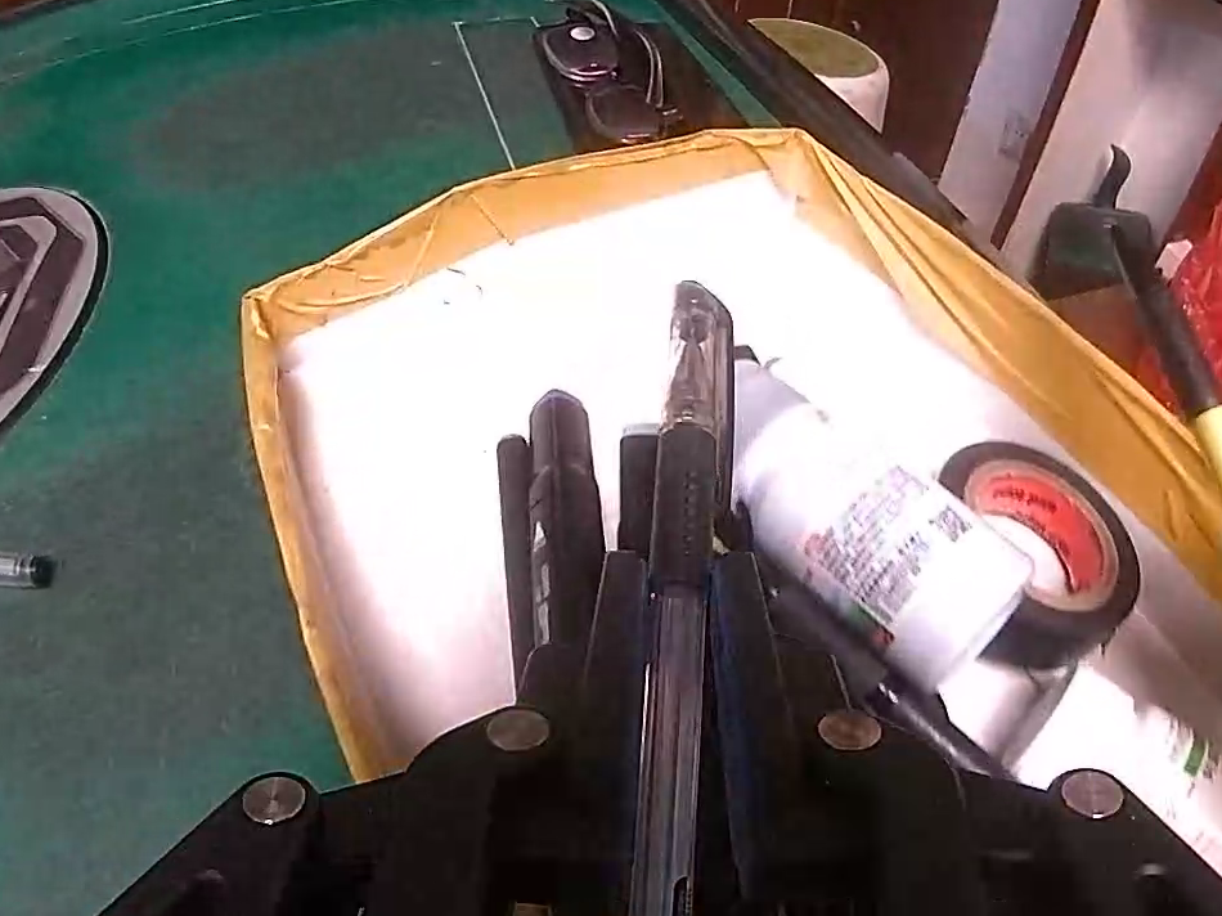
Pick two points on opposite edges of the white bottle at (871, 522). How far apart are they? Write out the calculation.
True span ≈ 3.0 cm
Endpoints: (823, 599), (906, 468)
Apparent span = √((906 - 823)² + (599 - 468)²) = 155 px
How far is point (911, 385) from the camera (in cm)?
22.1
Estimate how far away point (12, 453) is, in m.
0.18
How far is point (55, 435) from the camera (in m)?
0.18
